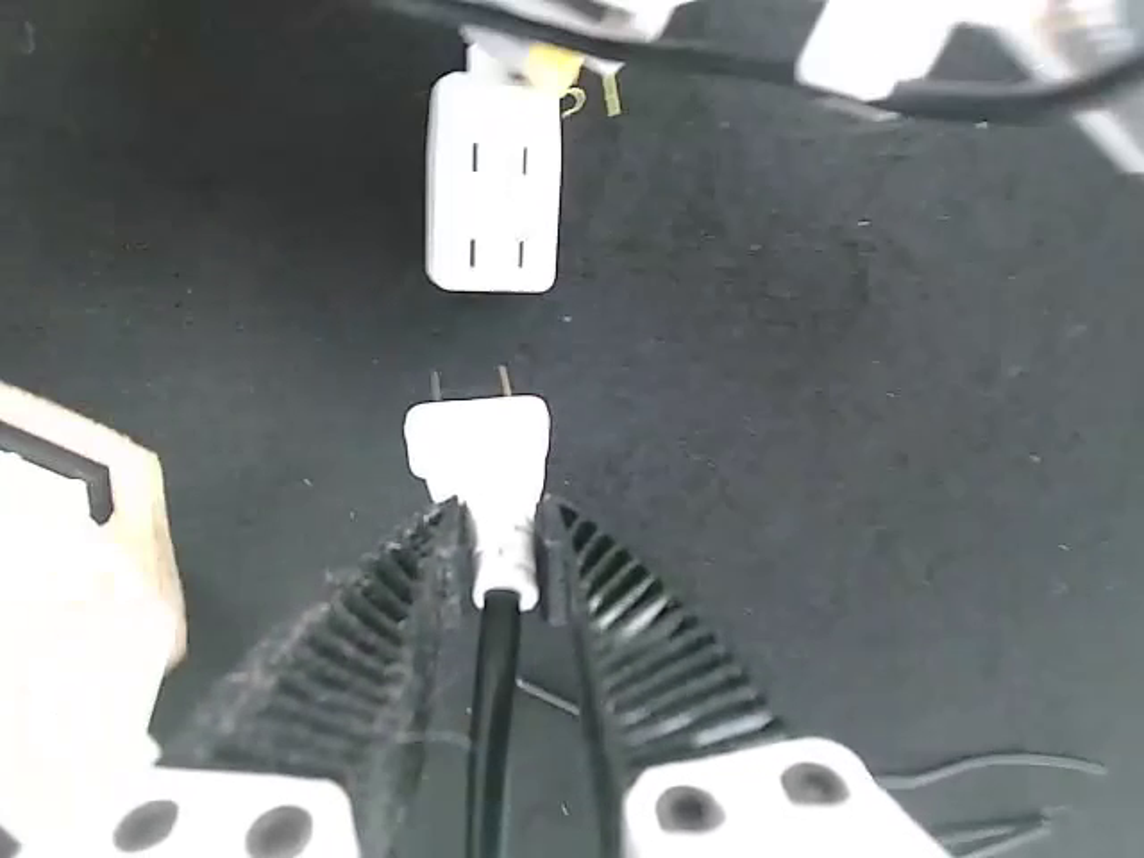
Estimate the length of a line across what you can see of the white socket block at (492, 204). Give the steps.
Physical size ≈ 4.7 cm
Opposite edges: (490, 291), (495, 76)
Size in the image = √((495 − 490)² + (291 − 76)²) = 215 px
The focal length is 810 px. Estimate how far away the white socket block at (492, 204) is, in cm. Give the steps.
Depth = focal length × physical size ÷ size in the image = 810 × 4.7 ÷ 215 = 17.7 cm
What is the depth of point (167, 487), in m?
0.207
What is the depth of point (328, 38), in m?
0.185
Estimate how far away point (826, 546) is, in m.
0.275
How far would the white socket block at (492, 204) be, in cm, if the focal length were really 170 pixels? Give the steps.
Depth = focal length × physical size ÷ size in the image = 170 × 4.7 ÷ 215 = 3.7 cm
